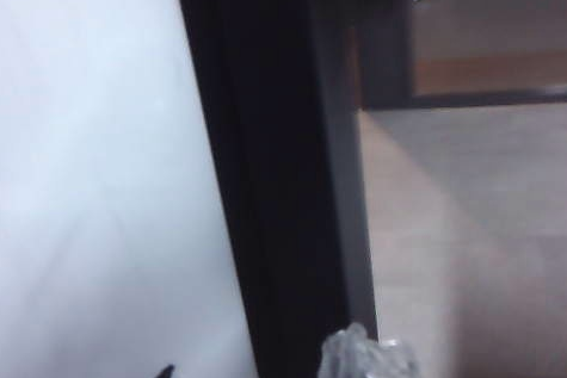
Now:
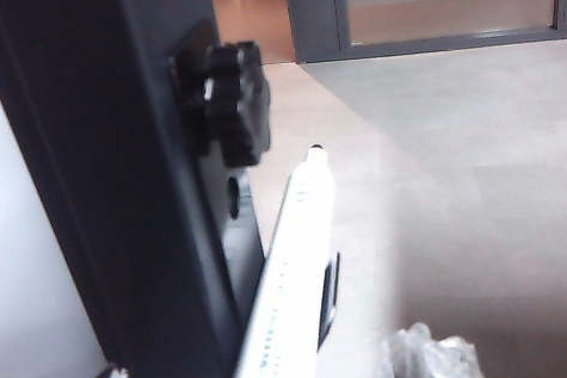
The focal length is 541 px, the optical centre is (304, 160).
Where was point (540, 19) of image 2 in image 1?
out of view
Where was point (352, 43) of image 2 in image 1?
[417, 93]
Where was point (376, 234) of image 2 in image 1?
[436, 300]
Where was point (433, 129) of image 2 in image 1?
[496, 190]
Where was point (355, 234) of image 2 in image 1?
[415, 298]
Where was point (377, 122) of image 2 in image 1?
[440, 179]
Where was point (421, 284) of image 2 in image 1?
[480, 357]
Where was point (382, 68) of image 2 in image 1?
[446, 120]
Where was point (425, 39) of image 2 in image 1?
[491, 93]
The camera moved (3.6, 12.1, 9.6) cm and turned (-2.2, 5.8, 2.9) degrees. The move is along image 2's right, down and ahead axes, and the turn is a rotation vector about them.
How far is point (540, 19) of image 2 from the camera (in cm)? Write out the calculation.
Match in image 1: out of view, so can't triangulate
Depth ≈ 267.9 cm
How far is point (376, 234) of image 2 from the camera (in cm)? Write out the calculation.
Match in image 1: (436, 300)
Lens distortion: small
Corrected for the turn = (436, 300) rotated by (2.2, -5.8, -2.9) degrees = (384, 270)
Shift in y = 270 - 234 = 36 px
Pixels from centre = 270 - 160 = 110 px
Depth = (focal length · move down - pixels from centre · move ahead) / shift = (541 · 12.1 - 110 · 9.6) / 36 = (6546.1 - 1056) / 36 = 5490.1 / 36 = 152.5 cm
